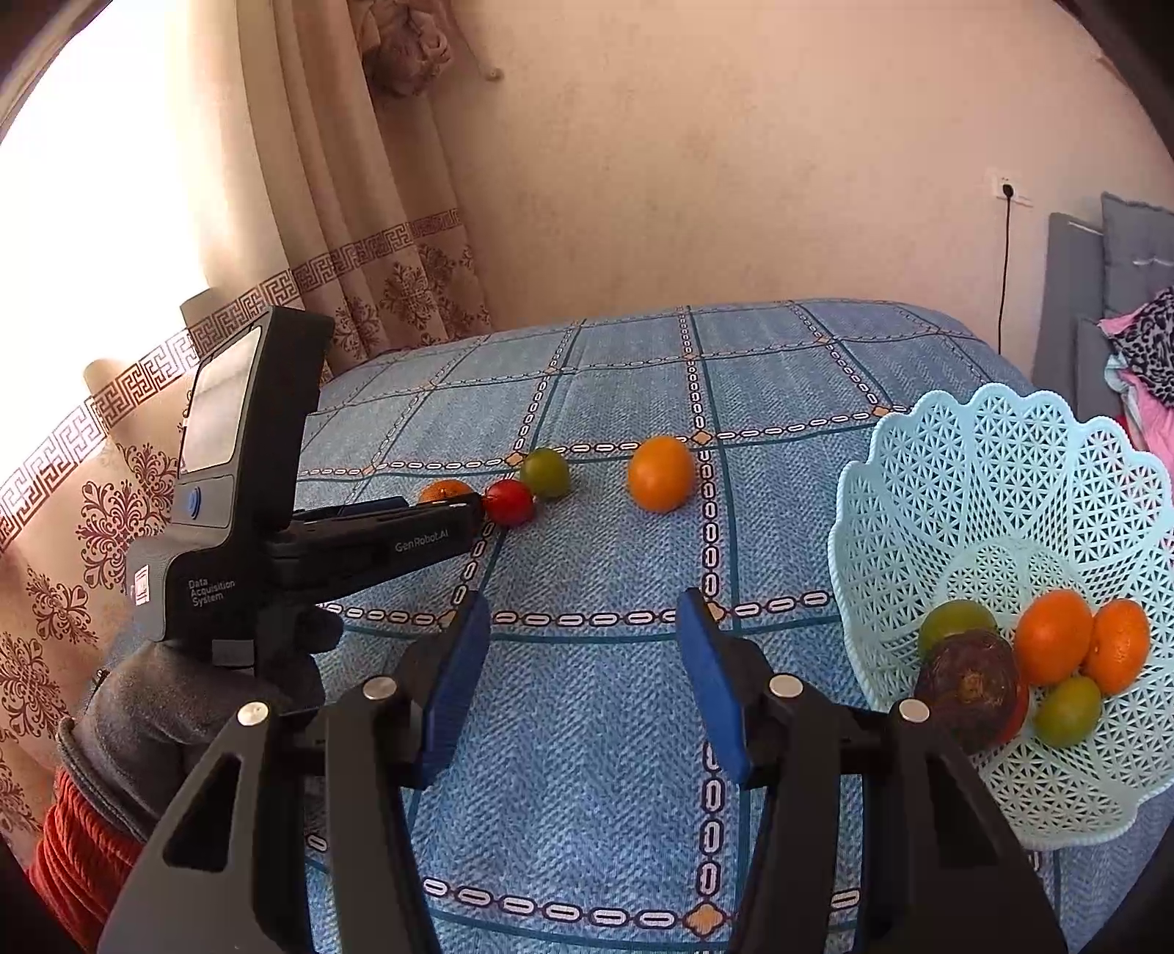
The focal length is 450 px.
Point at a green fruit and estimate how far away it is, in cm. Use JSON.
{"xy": [544, 472], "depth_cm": 25.7}
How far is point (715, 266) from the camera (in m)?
0.993
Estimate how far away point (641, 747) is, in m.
0.147
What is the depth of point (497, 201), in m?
0.971
